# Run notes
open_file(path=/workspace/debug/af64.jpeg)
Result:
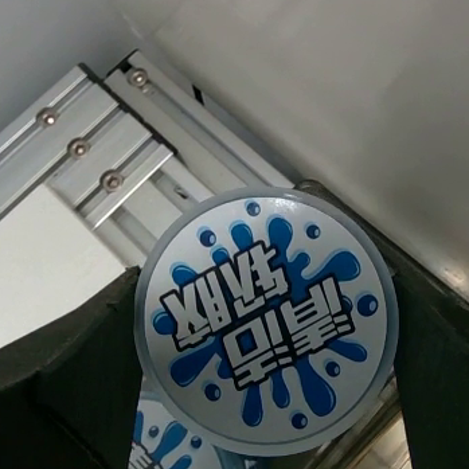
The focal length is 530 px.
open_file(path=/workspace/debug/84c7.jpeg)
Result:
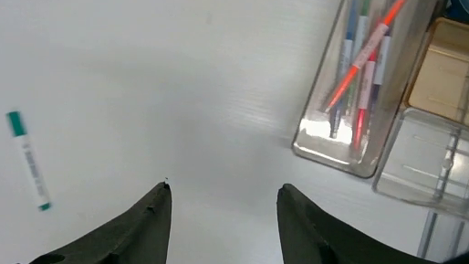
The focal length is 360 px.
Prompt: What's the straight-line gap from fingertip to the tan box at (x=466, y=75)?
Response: 0.333 m

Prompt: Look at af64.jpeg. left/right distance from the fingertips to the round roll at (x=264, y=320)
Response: left by 0.001 m

